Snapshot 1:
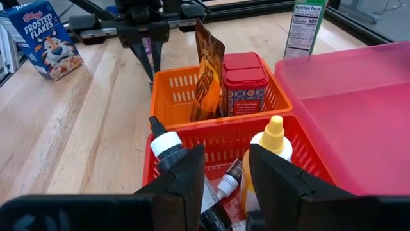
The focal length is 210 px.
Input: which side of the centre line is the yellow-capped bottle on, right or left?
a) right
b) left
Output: a) right
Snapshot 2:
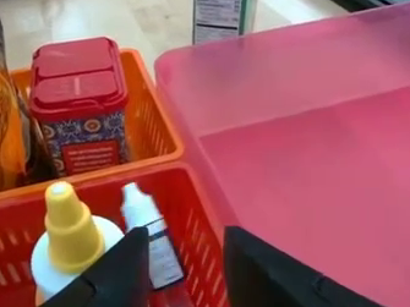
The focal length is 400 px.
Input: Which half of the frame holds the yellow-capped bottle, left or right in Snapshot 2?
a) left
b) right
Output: a) left
